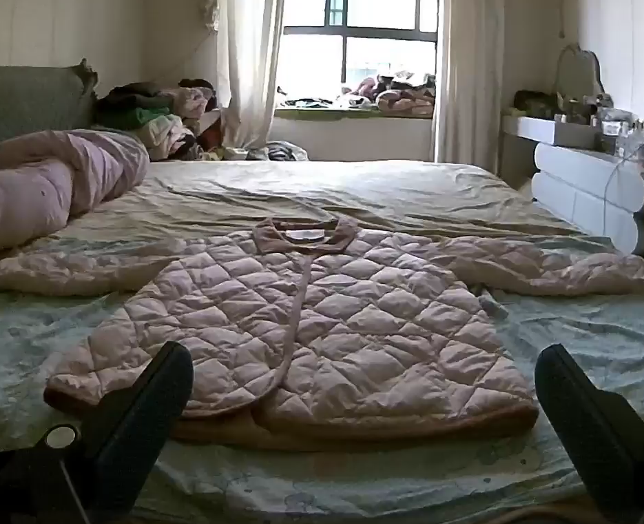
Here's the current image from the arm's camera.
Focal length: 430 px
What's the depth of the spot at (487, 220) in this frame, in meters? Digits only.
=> 1.075
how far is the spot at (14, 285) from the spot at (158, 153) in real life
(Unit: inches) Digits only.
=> 64.1
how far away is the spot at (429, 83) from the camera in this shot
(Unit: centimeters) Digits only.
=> 293.8
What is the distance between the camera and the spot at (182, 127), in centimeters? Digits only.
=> 232.1
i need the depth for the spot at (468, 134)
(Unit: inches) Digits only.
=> 112.5
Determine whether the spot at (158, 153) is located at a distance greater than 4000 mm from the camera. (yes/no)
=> no
